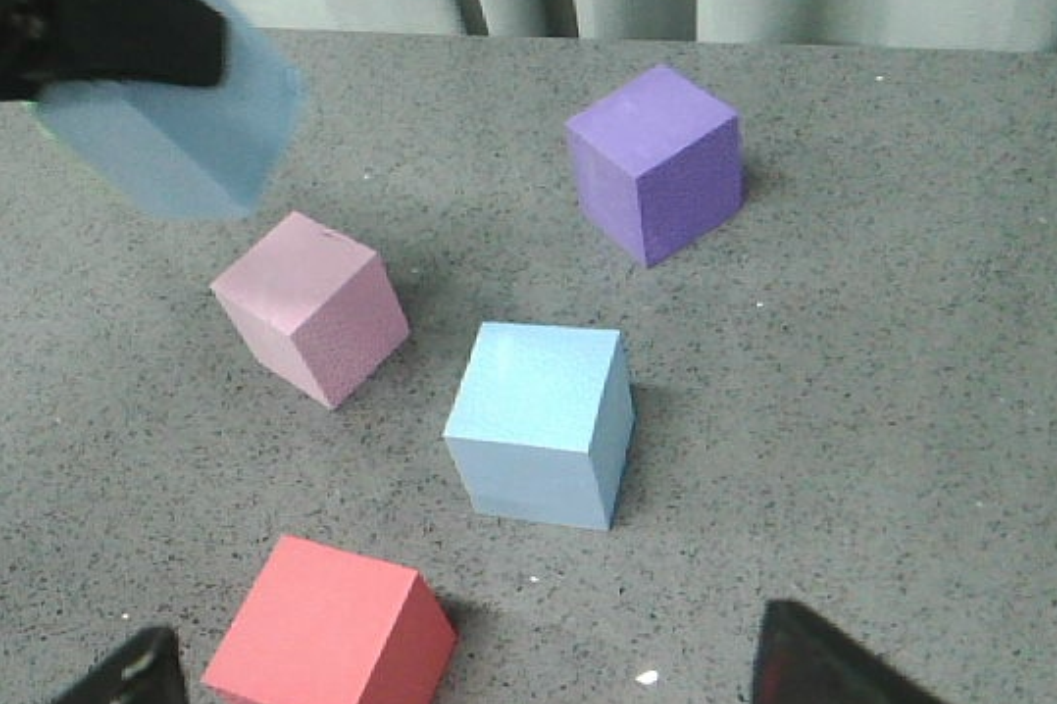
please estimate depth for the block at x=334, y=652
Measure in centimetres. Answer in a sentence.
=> The block at x=334, y=652 has a depth from the camera of 33.5 cm.
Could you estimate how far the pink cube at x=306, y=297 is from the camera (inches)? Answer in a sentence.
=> Relative to the camera, the pink cube at x=306, y=297 sits at a depth of 17.5 in.
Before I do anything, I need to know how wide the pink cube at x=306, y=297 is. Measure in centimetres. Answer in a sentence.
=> The real width of the pink cube at x=306, y=297 is roughly 8.3 cm.
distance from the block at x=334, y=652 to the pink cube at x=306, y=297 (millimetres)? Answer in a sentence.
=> Between the block at x=334, y=652 and the pink cube at x=306, y=297, the distance is 178 mm.
